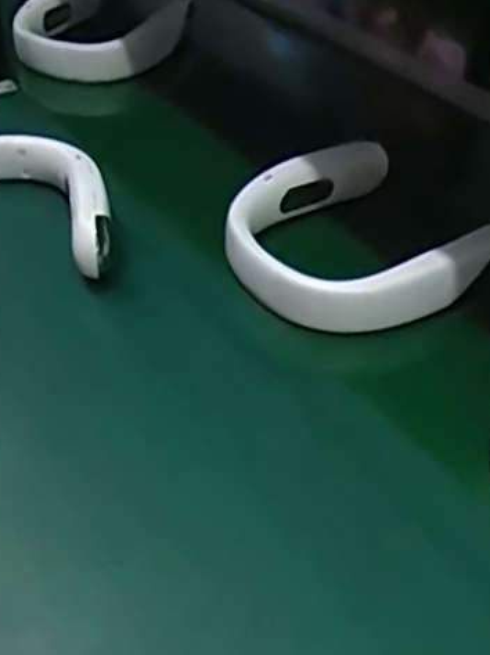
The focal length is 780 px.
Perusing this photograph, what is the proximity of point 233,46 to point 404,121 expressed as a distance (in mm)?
425

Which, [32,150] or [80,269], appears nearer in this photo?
[80,269]

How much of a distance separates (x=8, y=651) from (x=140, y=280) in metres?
0.336

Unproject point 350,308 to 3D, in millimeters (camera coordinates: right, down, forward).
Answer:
(80, -13, 618)

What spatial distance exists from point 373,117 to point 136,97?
2.104ft

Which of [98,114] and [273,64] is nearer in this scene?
[98,114]

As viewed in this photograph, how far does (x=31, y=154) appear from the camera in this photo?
72.9 centimetres

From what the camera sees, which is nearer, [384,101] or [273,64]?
[273,64]

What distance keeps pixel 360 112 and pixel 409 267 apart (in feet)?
3.023

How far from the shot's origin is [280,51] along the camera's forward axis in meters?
1.314

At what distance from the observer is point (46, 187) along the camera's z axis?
2.403 feet

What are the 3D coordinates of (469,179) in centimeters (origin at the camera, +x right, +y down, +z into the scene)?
(44.6, -29.0, 168.2)

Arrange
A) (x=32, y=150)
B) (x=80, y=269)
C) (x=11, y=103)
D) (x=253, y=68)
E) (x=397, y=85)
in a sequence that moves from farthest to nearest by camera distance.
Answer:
(x=397, y=85), (x=253, y=68), (x=11, y=103), (x=32, y=150), (x=80, y=269)

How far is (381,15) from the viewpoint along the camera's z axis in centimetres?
208.9

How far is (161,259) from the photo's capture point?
26.29 inches

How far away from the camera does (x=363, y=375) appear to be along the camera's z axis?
0.662 metres

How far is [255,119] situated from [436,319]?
802 mm

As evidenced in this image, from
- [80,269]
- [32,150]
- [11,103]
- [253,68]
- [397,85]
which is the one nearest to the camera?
[80,269]

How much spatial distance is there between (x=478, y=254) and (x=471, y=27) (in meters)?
0.880

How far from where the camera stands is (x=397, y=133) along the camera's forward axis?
60.99 inches

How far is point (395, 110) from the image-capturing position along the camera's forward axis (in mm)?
1506

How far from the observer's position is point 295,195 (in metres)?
0.733

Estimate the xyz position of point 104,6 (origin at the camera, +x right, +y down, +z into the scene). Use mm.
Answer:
(-192, -425, 1094)
